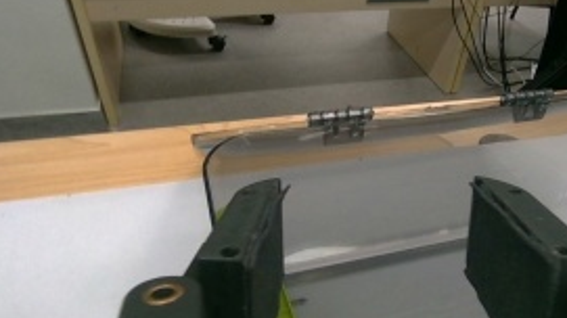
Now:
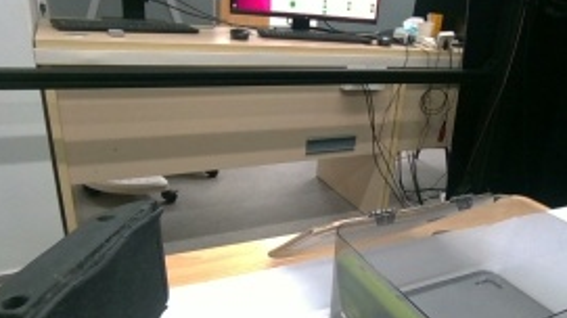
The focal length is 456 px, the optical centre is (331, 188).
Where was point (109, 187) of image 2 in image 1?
[152, 27]
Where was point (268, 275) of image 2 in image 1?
[177, 190]
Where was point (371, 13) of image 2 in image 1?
out of view
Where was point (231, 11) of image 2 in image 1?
out of view
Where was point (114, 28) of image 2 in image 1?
out of view
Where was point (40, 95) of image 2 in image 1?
out of view
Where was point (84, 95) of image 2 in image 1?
out of view
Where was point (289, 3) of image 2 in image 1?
out of view
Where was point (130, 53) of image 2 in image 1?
out of view
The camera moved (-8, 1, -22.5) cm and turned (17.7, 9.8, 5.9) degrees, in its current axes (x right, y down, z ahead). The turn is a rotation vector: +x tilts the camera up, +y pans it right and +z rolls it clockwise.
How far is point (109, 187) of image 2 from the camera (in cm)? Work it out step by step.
In image 1: (152, 27)
Lens distortion: small
With the camera's turn undone = (152, 27) rotated by (-17.7, -9.8, -5.9) degrees = (58, 191)
Shift in x = 58 - 109 = -51 px
Pixels from centre = 58 - 331 = -273 px
Depth = (focal length * move right - pixels from centre * move ahead) / shift = (456 * (-8) - (-273) * (-22.5)) / (-51) = (-3648 - 6142.5) / (-51) = -9790.5 / (-51) = 192.0 cm
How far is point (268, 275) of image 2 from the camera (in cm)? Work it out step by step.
In image 1: (177, 190)
Lens distortion: small
With the camera's turn undone = (177, 190) rotated by (-17.7, -9.8, -5.9) degrees = (80, 365)
Shift in x = 80 - 268 = -188 px
Pixels from centre = 80 - 331 = -251 px
Depth = (focal length * move right - pixels from centre * move ahead) / shift = (456 * (-8) - (-251) * (-22.5)) / (-188) = (-3648 - 5647.5) / (-188) = -9295.5 / (-188) = 49.4 cm
